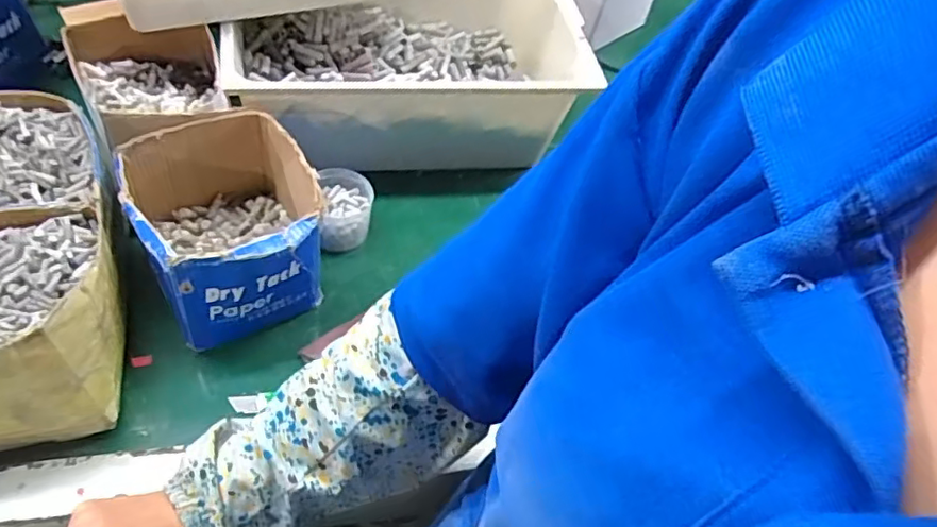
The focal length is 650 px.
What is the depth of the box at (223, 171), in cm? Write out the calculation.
Edge pixels: (187, 122), (270, 328)
Actual size ≈ 19.0 cm
Size in the image = √((270 − 187)² + (328 − 122)²) = 222 px
Distance = focal length × actual size ÷ size in the image = 650 × 19.0 ÷ 222 = 55.6 cm
